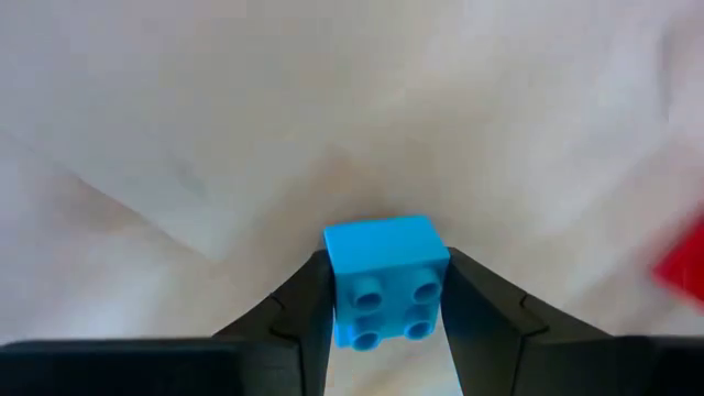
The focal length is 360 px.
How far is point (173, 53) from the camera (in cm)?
7.6
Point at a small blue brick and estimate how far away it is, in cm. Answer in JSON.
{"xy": [384, 279], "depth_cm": 9.3}
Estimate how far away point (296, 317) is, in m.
0.066
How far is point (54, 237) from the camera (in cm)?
8.8
